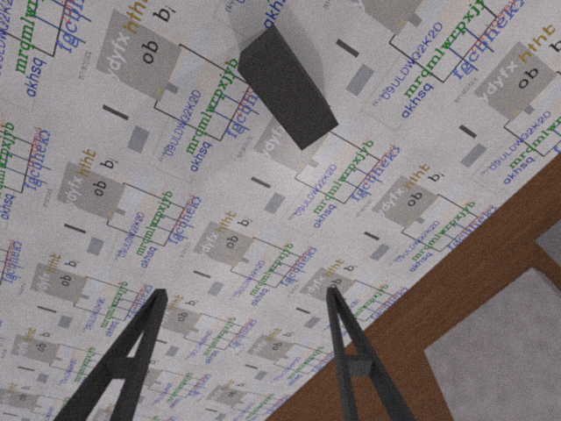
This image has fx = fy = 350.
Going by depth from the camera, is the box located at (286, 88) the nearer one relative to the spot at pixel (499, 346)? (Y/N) Y
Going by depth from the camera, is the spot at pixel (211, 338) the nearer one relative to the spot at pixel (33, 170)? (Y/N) N
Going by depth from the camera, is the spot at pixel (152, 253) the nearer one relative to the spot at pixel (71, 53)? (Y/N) N
